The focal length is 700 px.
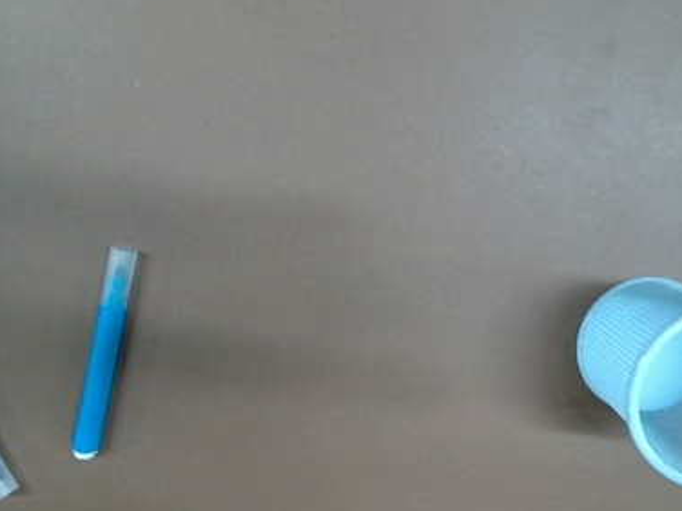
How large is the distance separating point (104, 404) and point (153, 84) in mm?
189

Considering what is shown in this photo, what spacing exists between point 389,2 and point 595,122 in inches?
5.11

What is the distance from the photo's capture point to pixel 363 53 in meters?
0.393

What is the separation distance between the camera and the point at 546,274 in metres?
0.399

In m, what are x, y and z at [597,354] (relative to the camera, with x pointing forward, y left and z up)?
(0.361, -0.135, -0.052)

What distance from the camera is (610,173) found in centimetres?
38.9

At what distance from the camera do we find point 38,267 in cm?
42.3

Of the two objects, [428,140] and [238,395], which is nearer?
[428,140]

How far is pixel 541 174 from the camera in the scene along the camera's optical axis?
15.46 inches

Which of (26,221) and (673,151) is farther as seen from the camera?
(26,221)

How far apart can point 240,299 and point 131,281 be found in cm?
6.4

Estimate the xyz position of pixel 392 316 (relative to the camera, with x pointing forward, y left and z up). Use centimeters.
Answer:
(40.9, -3.0, -3.6)

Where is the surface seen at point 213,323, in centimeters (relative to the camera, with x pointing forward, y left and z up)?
(41.8, 7.5, -4.1)

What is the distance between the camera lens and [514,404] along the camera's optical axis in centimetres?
40.9

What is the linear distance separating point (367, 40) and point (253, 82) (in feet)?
0.219

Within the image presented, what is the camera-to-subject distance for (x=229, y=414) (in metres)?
0.424

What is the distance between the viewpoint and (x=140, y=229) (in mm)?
415

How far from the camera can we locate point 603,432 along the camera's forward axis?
40.7 centimetres

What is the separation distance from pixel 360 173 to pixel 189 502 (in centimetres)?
23.0

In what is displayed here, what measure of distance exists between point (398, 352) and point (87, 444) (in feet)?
0.642
